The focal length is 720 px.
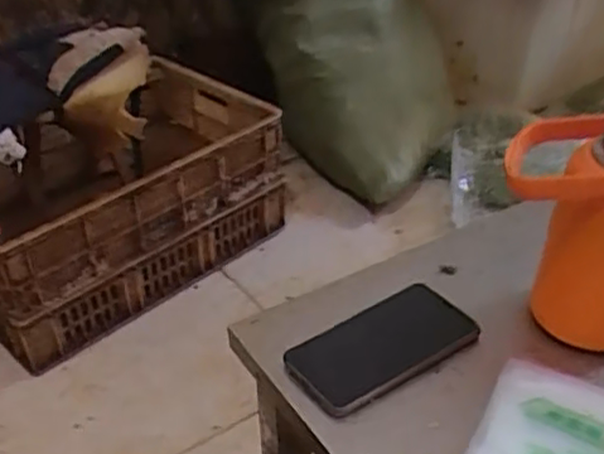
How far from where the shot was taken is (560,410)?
0.532 meters

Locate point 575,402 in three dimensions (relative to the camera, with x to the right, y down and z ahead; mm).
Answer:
(200, 130, 541)

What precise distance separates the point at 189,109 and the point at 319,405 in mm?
1273

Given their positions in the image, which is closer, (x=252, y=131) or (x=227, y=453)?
(x=227, y=453)

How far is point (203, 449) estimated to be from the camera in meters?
1.078

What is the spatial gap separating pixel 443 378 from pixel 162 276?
879 millimetres

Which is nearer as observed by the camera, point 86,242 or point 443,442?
point 443,442

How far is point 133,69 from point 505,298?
770mm

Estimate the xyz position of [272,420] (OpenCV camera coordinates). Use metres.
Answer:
(-0.027, 0.179, 0.657)

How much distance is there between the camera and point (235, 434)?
1091mm

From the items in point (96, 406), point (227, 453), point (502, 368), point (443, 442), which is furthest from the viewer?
point (96, 406)

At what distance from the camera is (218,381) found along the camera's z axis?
1.224 meters

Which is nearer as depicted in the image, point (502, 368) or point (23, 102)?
point (502, 368)

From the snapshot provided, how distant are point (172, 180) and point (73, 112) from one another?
0.679ft

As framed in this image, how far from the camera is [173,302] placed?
1.388 meters

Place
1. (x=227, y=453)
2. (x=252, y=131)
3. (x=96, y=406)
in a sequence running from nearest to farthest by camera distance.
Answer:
(x=227, y=453) < (x=96, y=406) < (x=252, y=131)

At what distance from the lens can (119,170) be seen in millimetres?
1579

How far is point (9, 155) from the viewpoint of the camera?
108.1 centimetres

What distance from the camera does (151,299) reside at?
4.507 ft

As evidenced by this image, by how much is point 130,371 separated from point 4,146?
0.444m

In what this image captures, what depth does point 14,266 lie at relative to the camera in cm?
112.1

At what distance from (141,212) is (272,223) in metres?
0.366

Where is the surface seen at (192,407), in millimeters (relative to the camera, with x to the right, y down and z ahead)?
(-182, 300, 1169)
